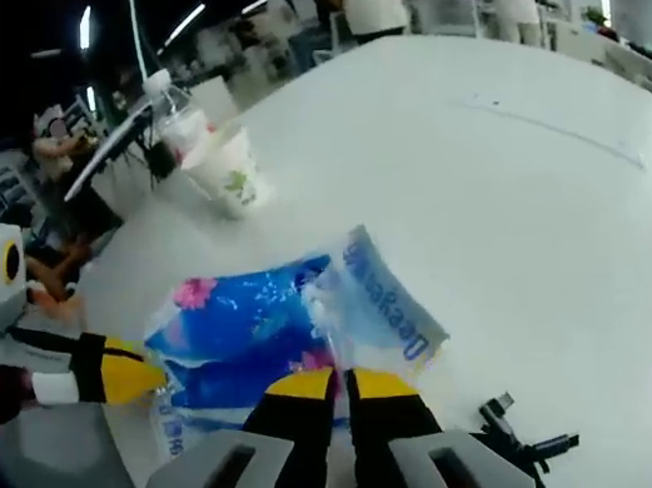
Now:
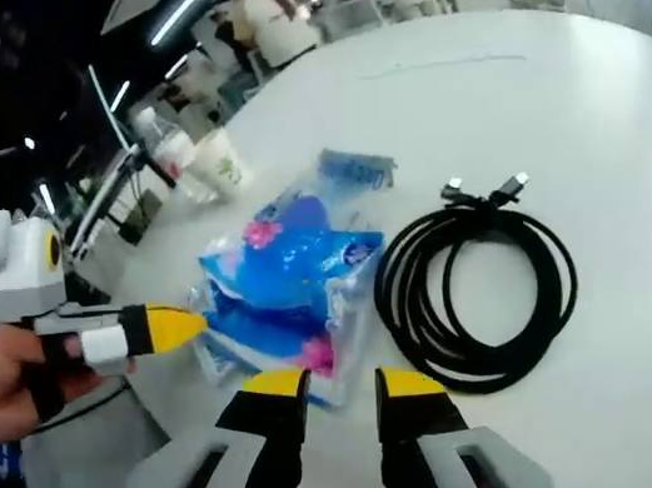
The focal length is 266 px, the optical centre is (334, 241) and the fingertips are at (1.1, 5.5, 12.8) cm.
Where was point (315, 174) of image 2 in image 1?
[340, 262]
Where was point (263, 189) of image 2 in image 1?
[268, 234]
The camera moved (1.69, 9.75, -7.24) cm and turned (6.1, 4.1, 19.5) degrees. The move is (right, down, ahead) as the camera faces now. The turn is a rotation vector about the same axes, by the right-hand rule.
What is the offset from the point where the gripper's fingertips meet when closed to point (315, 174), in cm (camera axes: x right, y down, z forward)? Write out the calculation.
In image 1: (340, 262)
Lens distortion: small
Without the rotation = (340, 262) rotated by (-6.1, -4.1, -19.5) degrees = (333, 290)
Parallax in y = 290 − 174 = 116 px
Pixels from centre = 290 − 241 = 49 px
Depth = (focal length × move down − pixels from centre × move ahead) / parallax = (266 × 9.75 − 49 × (-7.24)) / 116 = (2593.5 − (-354.76)) / 116 = 2948.26 / 116 = 25.4 cm
Right of the camera ≈ -1.8 cm
Down from the camera ≈ -6.6 cm
Offset = (right, down, depth) − fingertips = (-1.8, -6.6, 25.4) − (1.1, 5.5, 12.8) = (-2.9, -12.1, 12.6) cm
If I closed now, would that point be between the fingertips? no
